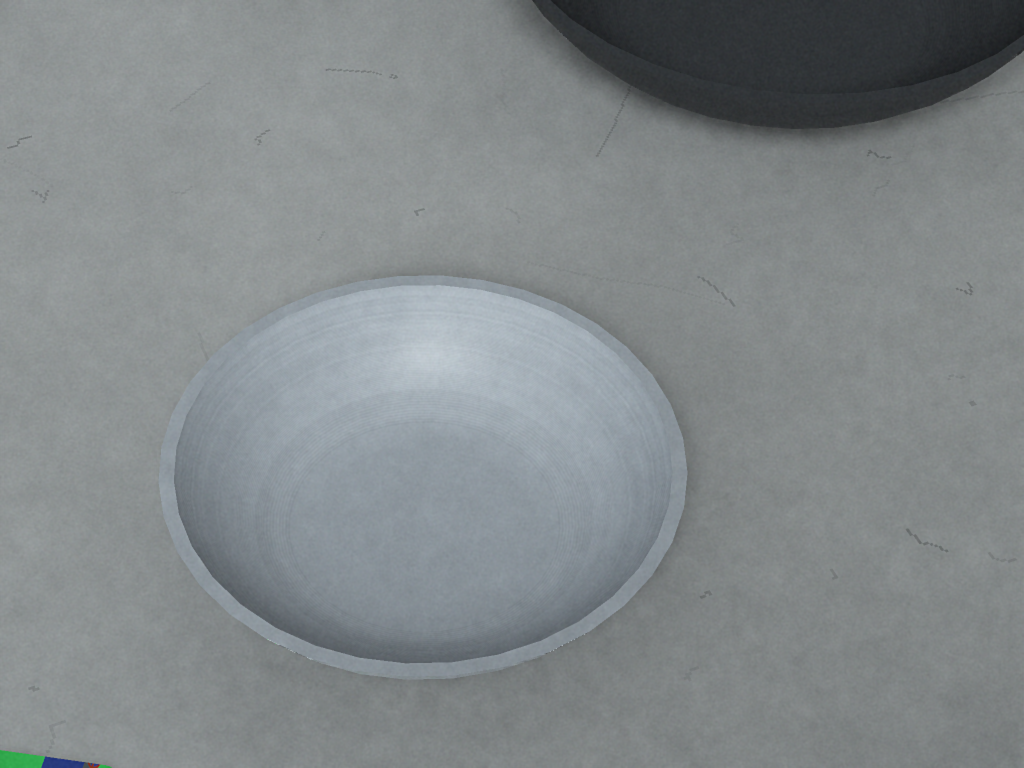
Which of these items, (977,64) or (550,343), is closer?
(550,343)

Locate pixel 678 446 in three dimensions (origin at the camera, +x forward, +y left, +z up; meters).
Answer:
(0.444, -0.034, -0.013)

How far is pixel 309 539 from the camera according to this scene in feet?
1.479

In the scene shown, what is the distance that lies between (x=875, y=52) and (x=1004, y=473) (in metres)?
0.138

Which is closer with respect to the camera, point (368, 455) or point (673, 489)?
point (673, 489)

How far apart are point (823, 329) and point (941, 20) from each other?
113 millimetres

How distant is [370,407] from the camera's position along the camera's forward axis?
0.473 metres

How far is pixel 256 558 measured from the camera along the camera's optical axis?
44.2 centimetres

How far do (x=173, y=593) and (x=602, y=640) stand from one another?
8.7 cm

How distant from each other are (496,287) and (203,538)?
8.7 centimetres

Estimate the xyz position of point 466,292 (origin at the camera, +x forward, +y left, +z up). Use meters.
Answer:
(0.473, 0.010, 0.020)

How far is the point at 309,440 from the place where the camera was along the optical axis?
0.467 m

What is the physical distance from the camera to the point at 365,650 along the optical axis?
16.75 inches

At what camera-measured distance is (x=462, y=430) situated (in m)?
0.472

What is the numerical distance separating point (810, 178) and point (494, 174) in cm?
7.7

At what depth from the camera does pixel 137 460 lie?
1.540 ft

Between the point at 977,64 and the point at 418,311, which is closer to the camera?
the point at 418,311

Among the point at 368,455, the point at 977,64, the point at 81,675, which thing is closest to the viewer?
the point at 81,675

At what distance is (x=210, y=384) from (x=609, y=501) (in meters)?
0.086

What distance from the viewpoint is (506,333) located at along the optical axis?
1.554 feet

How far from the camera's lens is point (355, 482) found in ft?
1.513

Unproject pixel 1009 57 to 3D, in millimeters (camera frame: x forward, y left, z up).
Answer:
(513, -116, 76)

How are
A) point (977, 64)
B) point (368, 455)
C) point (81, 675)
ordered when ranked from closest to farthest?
point (81, 675), point (368, 455), point (977, 64)
